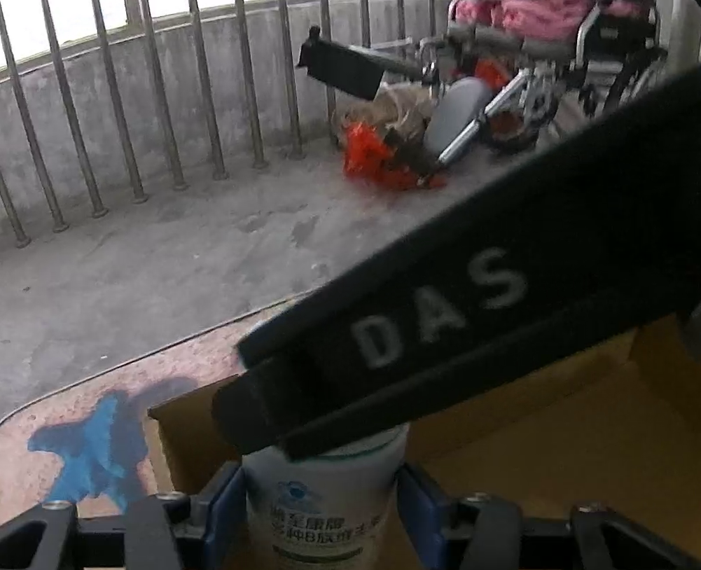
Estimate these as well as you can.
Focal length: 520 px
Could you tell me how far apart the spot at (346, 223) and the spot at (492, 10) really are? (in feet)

I get 2.5 feet.

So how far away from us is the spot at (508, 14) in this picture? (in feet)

That's 3.9 feet.

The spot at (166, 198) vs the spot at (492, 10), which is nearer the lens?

Should be the spot at (492, 10).

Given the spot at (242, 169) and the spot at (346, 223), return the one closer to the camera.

Going with the spot at (346, 223).

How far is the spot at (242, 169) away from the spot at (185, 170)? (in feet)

My estimate is 0.7 feet.

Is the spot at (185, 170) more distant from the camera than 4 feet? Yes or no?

Yes

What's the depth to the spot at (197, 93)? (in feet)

Close to 5.5 feet.

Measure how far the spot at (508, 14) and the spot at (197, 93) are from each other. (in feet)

I'd say 3.4 feet.

